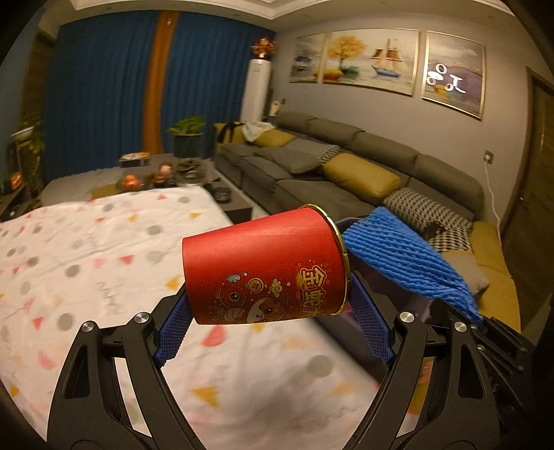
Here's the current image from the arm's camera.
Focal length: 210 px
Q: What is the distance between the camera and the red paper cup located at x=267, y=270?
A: 9.5 cm
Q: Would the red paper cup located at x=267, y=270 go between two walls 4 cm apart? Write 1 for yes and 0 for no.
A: 0
